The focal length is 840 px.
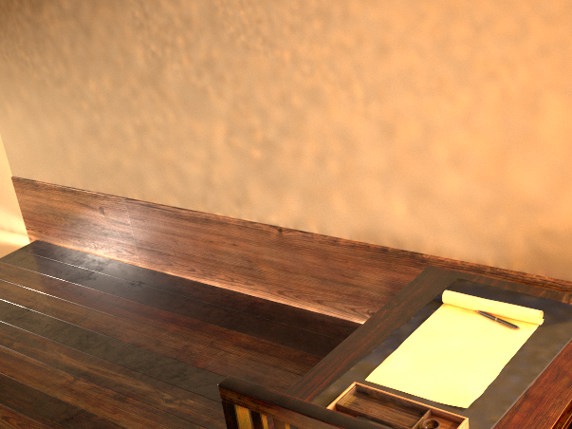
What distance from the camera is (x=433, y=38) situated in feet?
7.69

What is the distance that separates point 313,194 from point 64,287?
1282 millimetres

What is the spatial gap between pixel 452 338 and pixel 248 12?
1243 mm

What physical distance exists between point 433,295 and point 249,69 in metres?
0.99

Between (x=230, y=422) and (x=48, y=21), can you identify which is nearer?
(x=230, y=422)

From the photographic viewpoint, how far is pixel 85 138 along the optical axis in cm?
350

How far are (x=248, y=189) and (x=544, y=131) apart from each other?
3.74 ft

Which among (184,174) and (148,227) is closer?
(184,174)

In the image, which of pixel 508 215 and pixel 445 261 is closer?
pixel 508 215

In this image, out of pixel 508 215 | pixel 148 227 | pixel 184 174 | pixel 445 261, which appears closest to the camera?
pixel 508 215

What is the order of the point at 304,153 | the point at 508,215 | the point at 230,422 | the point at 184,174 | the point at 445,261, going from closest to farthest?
the point at 230,422 → the point at 508,215 → the point at 445,261 → the point at 304,153 → the point at 184,174

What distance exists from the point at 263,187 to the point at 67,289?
105 cm

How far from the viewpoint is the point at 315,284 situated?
299 centimetres

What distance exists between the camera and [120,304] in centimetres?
330

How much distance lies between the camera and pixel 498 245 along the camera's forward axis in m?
2.48

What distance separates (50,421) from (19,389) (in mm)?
263

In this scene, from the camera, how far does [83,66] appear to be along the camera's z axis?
10.9 ft

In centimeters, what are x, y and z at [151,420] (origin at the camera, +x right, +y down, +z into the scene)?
(-41, 64, 256)

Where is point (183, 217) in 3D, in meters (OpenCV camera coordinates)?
(-0.40, 0.01, 3.30)

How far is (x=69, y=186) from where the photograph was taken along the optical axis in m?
3.71

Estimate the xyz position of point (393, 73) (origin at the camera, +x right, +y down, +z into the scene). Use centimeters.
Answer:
(31, -41, 247)

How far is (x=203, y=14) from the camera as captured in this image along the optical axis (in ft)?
9.29

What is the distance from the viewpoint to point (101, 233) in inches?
145
